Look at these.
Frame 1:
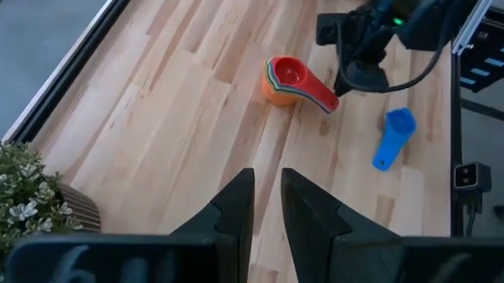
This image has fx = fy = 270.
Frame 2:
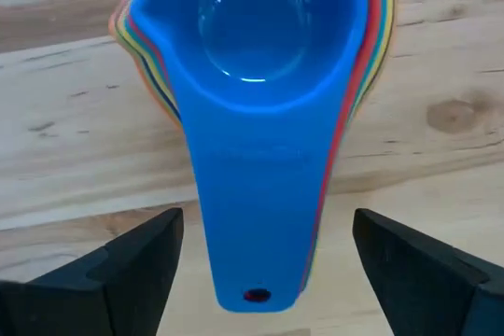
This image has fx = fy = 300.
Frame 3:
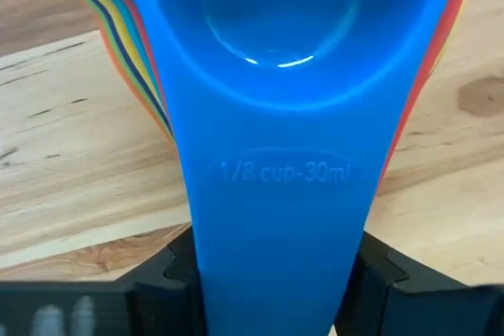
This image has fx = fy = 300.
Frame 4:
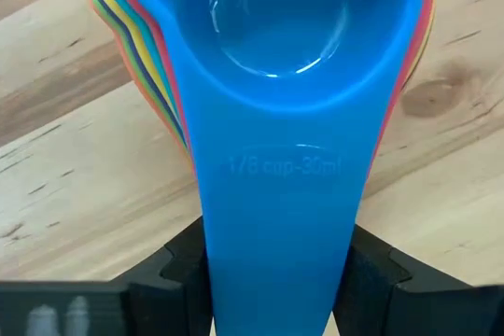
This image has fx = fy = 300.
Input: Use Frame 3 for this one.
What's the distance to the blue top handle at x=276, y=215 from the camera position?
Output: 2.4 inches
